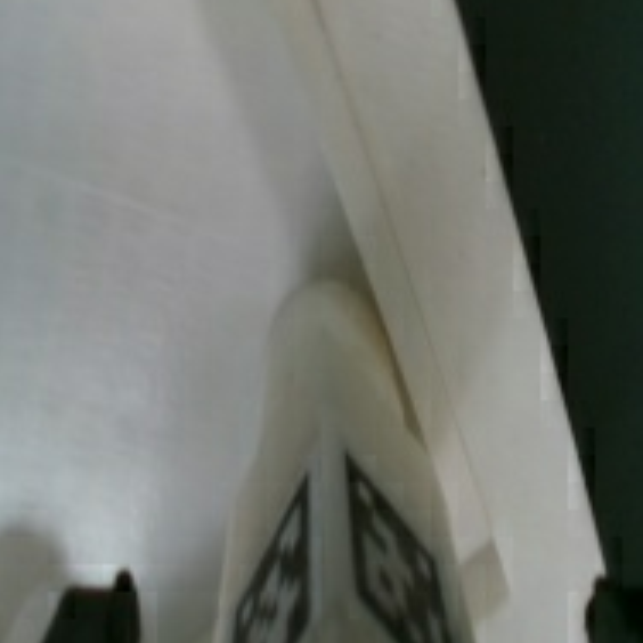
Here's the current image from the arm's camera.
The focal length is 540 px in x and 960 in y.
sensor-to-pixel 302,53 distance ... 99 mm
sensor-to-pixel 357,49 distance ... 98 mm
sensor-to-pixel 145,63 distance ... 121 mm
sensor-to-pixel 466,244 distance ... 105 mm
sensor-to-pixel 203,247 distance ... 131 mm
